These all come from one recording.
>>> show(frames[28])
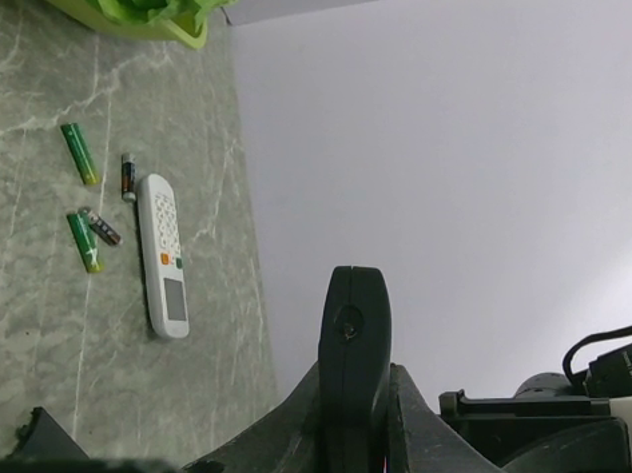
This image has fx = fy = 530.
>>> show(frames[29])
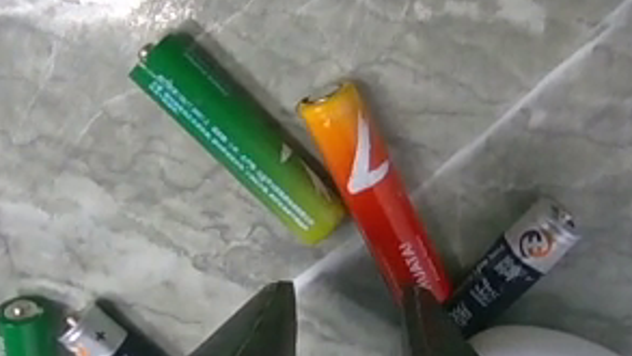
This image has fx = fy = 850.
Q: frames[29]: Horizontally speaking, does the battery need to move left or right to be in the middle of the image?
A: right
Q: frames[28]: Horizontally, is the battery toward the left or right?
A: left
